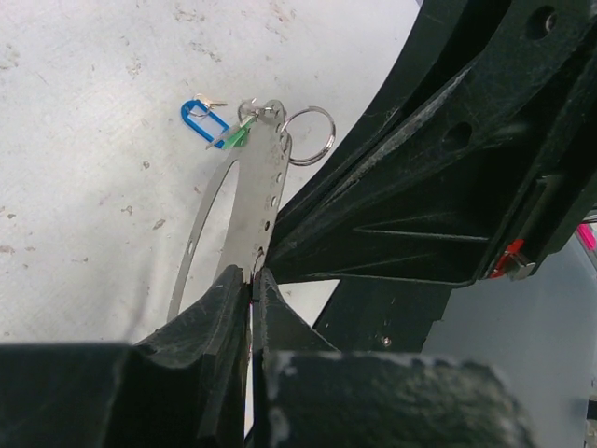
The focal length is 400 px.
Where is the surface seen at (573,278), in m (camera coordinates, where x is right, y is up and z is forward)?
(0.476, -0.095, 0.738)

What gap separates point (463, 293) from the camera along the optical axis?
512 millimetres

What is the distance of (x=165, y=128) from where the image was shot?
30.4cm

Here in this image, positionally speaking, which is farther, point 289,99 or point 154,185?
point 289,99

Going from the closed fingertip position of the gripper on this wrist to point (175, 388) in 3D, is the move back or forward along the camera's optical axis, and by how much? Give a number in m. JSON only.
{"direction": "back", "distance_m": 0.104}

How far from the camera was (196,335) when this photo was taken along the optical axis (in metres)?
0.081

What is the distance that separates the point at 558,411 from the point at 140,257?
0.640 meters

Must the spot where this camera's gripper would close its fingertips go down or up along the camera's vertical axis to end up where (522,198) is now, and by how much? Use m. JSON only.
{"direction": "up", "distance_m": 0.027}

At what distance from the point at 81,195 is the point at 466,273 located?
232 mm

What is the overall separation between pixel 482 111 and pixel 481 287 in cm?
47.7

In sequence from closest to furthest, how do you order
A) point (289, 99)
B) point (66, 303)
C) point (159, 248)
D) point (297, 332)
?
point (297, 332)
point (66, 303)
point (159, 248)
point (289, 99)

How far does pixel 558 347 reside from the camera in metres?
0.649

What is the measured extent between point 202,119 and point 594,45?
0.273m

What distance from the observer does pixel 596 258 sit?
825 millimetres

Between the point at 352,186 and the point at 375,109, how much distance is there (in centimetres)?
3.0

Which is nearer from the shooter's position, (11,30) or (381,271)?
(381,271)

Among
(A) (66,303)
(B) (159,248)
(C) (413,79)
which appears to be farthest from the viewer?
(B) (159,248)

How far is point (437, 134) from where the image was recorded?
0.410ft

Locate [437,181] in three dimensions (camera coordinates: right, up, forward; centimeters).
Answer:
(4.3, 1.3, 13.1)

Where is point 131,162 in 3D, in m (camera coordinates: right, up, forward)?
(-0.120, 0.044, 0.282)

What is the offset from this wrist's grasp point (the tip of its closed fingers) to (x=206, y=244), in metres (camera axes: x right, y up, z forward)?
(-0.053, 0.003, 0.159)

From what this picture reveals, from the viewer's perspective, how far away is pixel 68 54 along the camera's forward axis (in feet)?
0.877

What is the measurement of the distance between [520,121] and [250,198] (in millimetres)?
97

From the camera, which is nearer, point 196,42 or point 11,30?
point 11,30

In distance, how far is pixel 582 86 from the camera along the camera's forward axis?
107mm

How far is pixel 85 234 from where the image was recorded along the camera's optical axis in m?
0.253

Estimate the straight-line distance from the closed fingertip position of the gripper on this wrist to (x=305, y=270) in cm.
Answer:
2.1
